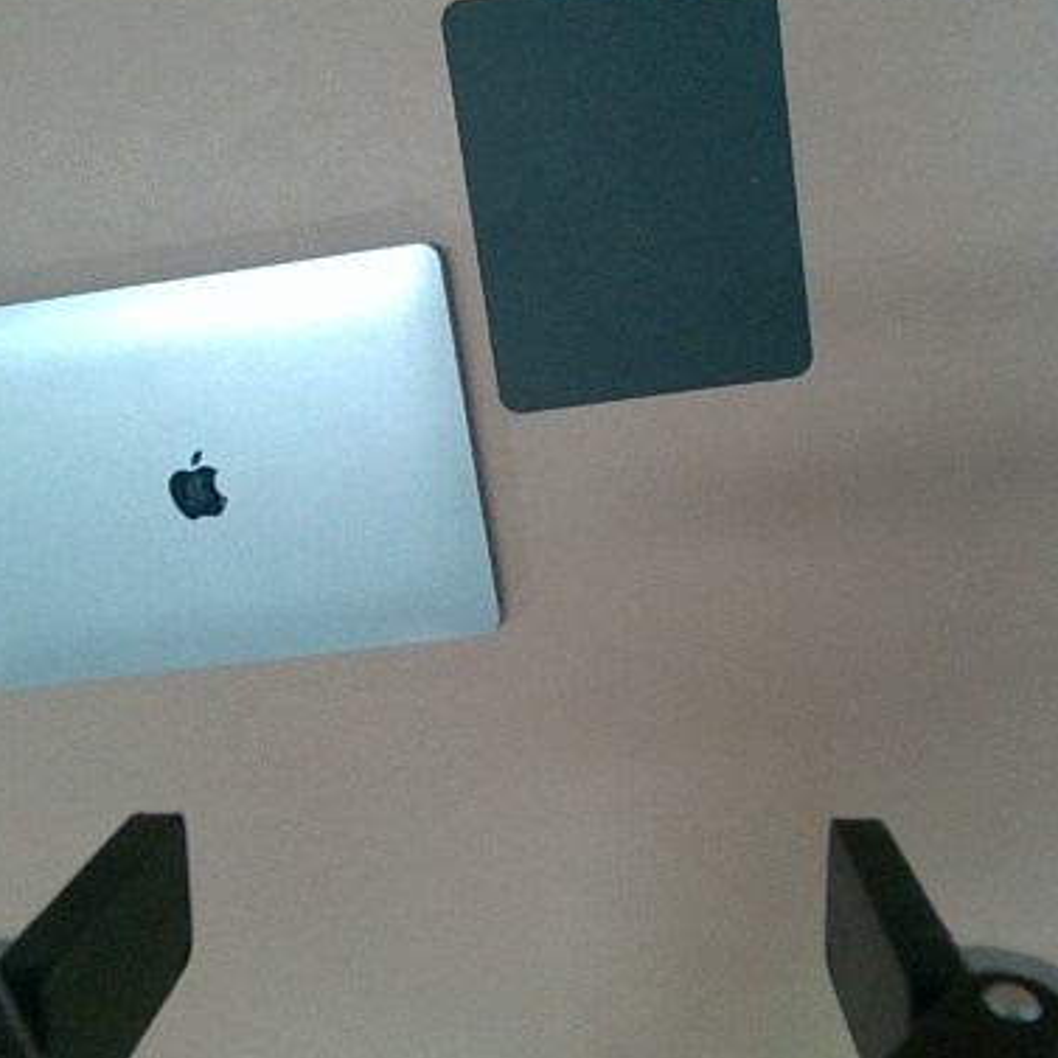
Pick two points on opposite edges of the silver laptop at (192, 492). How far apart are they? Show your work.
True size ≈ 21.0 cm
Edges: (161, 285), (218, 662)
Size in pixels = sqrt((218 - 161)^2 + (662 - 285)^2) = 381 px
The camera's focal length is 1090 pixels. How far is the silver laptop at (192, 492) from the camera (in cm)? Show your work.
Distance = focal length * true size / size in pixels = 1090 * 21.0 / 381 = 60.1 cm
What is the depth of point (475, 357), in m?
0.572
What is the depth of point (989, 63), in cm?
53.2
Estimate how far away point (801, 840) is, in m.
0.630
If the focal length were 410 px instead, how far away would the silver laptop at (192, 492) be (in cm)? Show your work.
Distance = focal length * true size / size in pixels = 410 * 21.0 / 381 = 22.6 cm
